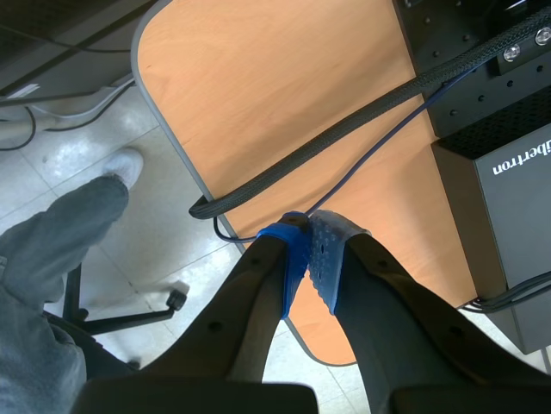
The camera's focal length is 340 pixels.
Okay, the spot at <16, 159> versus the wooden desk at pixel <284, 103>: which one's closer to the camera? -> the wooden desk at pixel <284, 103>
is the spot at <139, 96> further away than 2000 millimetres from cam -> no
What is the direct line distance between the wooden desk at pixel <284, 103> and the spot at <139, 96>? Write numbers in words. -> seven hundred ninety-three millimetres
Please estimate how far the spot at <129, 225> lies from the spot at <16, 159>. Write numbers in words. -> three hundred sixty-eight millimetres
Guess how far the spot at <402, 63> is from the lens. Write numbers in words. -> three hundred twenty-two millimetres
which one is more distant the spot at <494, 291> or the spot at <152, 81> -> the spot at <494, 291>
